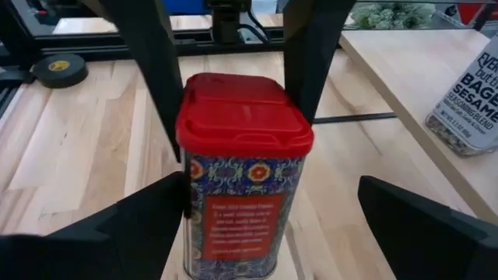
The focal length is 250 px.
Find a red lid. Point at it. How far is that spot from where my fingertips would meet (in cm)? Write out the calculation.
Where the fingertips would meet: pixel (274, 184), depth ≈ 10.9 cm
Red lid: pixel (241, 120), depth ≈ 8.6 cm
Ahead = object depth - fingertip depth = 8.6 - 10.9 = -2.3 cm
Right of the fingertips ≈ -1.3 cm
Down from the fingertips ≈ -2.6 cm
Distance = sqrt(ahead^2 + right^2 + down^2) = sqrt((-2.3)^2 + (-1.3)^2 + (-2.6)^2) = 3.7 cm
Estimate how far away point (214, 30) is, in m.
0.504
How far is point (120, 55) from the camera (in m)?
0.481
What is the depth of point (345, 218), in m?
0.303
